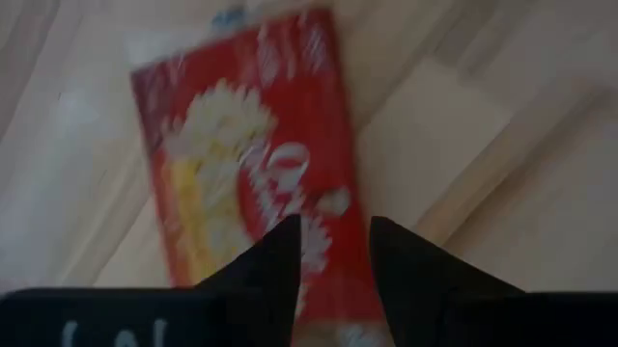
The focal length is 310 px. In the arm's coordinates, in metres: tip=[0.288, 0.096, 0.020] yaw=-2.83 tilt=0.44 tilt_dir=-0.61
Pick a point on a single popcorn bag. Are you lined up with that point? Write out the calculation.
Single popcorn bag: at (253, 183)
Where the gripper would land: (346, 225)
Offset right in the image ≈ -0.039 m
Offset up in the image ≈ 0.016 m
Image right, in the arm's axes = (cos(yaw), sin(yaw)) = (cos(-2.83), sin(-2.83)) = (-0.952, -0.307)
Image up, in the arm's axes = (-sin(yaw), cos(yaw)) = (0.307, -0.952)
Move = offset right * image right + offset up * image up = -0.039 * (-0.952, -0.307) + 0.016 * (0.307, -0.952) = (0.042, -0.003) m
Target = tip + move = (0.288, 0.096) + (0.042, -0.003) = (0.330, 0.093) m
Distance to move = sqrt(0.042^2 + (-0.003)^2) = 0.042 m
Lined up (within 0.02 m)? 0.042 >= 0.02, so no
